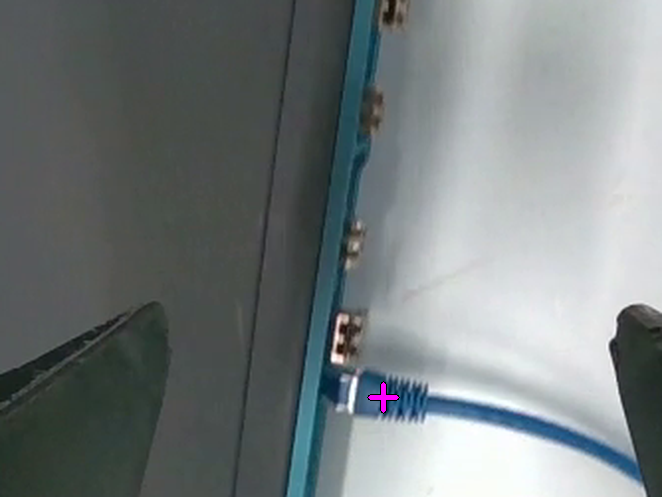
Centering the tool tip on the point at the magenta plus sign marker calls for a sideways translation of 3 mm left.
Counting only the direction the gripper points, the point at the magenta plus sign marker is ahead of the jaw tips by 32 mm.
